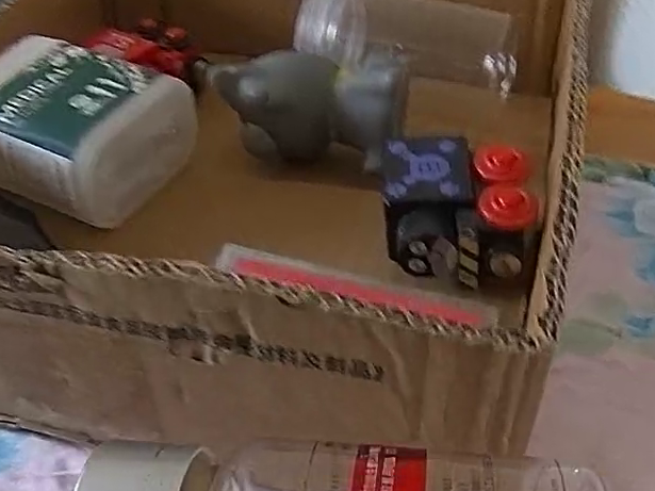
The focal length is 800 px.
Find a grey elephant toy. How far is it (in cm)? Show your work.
Location: (294, 101)
Opposite edges: (230, 106), (404, 114)
Apparent size = sqrt((404 - 230)^2 + (114 - 106)^2) = 174 px
Real size: about 6.6 cm
Distance from the camera = focal length * real size / apparent size = 800 * 6.6 / 174 = 30.3 cm
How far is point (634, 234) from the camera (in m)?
0.31
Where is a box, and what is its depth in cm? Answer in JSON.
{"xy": [123, 331], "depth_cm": 19.1}
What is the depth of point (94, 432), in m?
0.23
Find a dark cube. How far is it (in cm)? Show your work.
Location: (424, 173)
Opposite edges: (385, 208), (471, 204)
Apparent size = sqrt((471 - 385)^2 + (208 - 204)^2) = 86 px
Real size: about 2.8 cm
Distance from the camera = focal length * real size / apparent size = 800 * 2.8 / 86 = 26.0 cm
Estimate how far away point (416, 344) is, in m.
0.17
